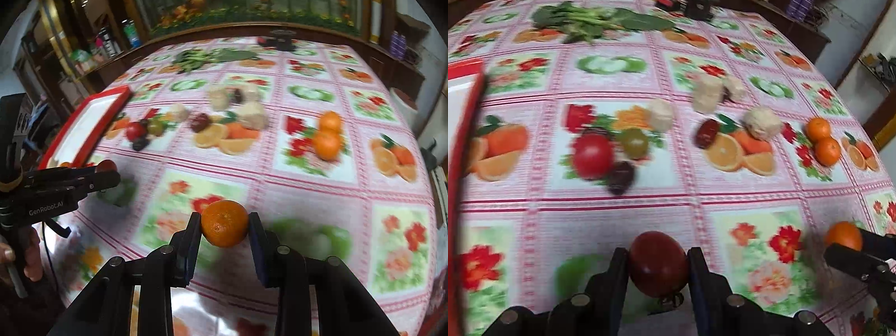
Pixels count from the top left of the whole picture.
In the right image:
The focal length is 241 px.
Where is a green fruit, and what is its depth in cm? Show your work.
Position in the image: (635, 142)
Edge pixels: (620, 144), (649, 144)
Size in the image = 649 − 620 = 29 px
True size ≈ 2.2 cm
Depth = focal length × true size ÷ size in the image = 241 × 2.2 ÷ 29 = 18.3 cm
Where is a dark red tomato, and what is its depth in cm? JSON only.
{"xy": [659, 263], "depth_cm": 10.3}
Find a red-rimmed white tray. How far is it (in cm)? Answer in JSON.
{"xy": [460, 173], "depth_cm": 15.2}
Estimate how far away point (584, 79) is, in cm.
23.7
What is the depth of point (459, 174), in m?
0.149
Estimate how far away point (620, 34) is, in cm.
31.1
